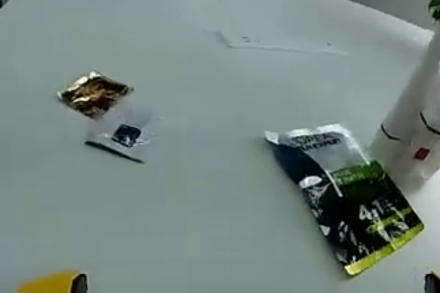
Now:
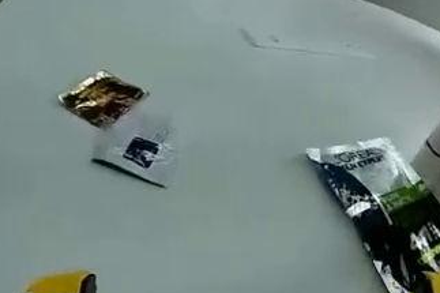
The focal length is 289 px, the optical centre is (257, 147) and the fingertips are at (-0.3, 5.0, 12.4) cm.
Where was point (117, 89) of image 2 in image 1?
[107, 86]
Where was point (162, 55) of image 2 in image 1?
[146, 56]
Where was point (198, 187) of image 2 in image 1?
[171, 163]
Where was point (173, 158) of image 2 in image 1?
[152, 140]
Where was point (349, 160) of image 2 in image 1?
[305, 142]
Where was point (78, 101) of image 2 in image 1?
[74, 97]
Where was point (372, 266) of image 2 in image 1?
[321, 231]
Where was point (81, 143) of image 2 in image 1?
[75, 131]
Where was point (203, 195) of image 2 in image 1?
[175, 169]
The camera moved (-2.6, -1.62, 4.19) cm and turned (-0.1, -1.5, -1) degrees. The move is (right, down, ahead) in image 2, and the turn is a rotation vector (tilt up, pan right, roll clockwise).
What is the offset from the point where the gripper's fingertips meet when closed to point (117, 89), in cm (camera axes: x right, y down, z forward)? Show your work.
Same point in image 1: (107, 86)
Lens distortion: too large to triangulate
Estimated depth ≈ 24.3 cm
Right of the camera ≈ -13.1 cm
Down from the camera ≈ -5.4 cm
From the fingertips = (right, down, depth) - fingertips = (-13.1, -5.4, 24.3) - (-0.3, 5.0, 12.4) = (-12.8, -10.4, 11.9) cm
Between the fingers? no
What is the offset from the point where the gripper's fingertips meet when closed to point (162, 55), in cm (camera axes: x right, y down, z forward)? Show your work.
Same point in image 1: (146, 56)
Lens distortion: too large to triangulate
Estimated depth ≈ 30.4 cm
Right of the camera ≈ -10.8 cm
Down from the camera ≈ -10.5 cm
From the fingertips = (right, down, depth) - fingertips = (-10.8, -10.5, 30.4) - (-0.3, 5.0, 12.4) = (-10.5, -15.5, 18.0) cm
Between the fingers? no
